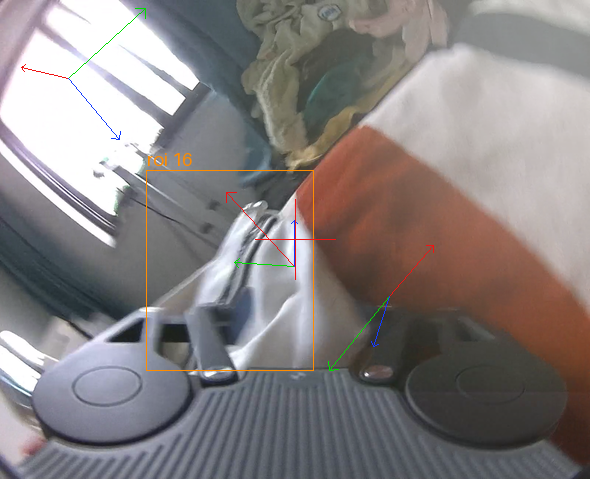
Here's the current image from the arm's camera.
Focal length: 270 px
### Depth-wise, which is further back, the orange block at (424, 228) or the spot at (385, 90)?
the spot at (385, 90)

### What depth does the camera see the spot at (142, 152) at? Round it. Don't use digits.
one hundred fourteen centimetres

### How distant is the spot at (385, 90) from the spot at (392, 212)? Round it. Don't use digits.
seventy-five centimetres

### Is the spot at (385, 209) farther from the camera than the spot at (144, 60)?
no

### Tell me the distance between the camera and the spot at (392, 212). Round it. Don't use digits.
seventeen centimetres

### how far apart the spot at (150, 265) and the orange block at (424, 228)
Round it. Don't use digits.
one hundred sixty-five centimetres

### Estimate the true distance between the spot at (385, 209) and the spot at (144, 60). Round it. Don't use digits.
one hundred fifty-nine centimetres

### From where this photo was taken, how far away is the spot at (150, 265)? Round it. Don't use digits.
one hundred forty-seven centimetres

